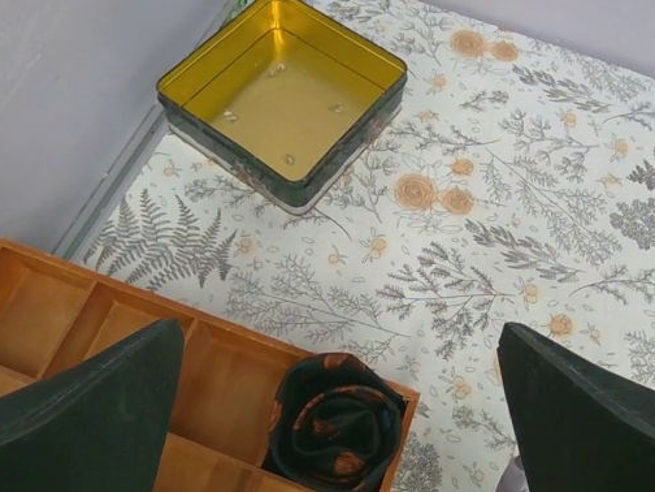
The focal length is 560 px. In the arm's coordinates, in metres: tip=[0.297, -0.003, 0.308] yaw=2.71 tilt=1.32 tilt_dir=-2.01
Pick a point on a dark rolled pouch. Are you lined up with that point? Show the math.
Dark rolled pouch: pixel (337, 421)
Spot straight below the gripper: (329, 453)
Error right in the image ≈ 0.006 m
Error up in the image ≈ 0.021 m
Image right, in the arm's axes = (cos(yaw), sin(yaw)) = (cos(2.71), sin(2.71)) = (-0.908, 0.418)
Image up, in the arm's axes = (-sin(yaw), cos(yaw)) = (-0.418, -0.908)
Move = error right · image right + error up · image up = 0.006 · (-0.908, 0.418) + 0.021 · (-0.418, -0.908) = (-0.014, -0.017) m
Goal = tip + move = (0.297, -0.003) + (-0.014, -0.017) = (0.283, -0.020) m
Distance to move = √((-0.014)² + (-0.017)²) = 0.022 m
Lined up (within 0.02 m)? 0.022 ≥ 0.02, so no
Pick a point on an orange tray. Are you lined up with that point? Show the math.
Orange tray: pixel (31, 324)
Spot straight below the gripper: (329, 453)
Error right in the image ≈ -0.240 m
Error up in the image ≈ 0.101 m
Image right, in the arm's axes = (cos(yaw), sin(yaw)) = (cos(2.71), sin(2.71)) = (-0.908, 0.418)
Image up, in the arm's axes = (-sin(yaw), cos(yaw)) = (-0.418, -0.908)
Move = error right · image right + error up · image up = -0.240 · (-0.908, 0.418) + 0.101 · (-0.418, -0.908) = (0.176, -0.192) m
Goal = tip + move = (0.297, -0.003) + (0.176, -0.192) = (0.473, -0.195) m
Distance to move = √(0.176² + (-0.192)²) = 0.260 m
Lined up (within 0.02 m)? 0.260 ≥ 0.02, so no
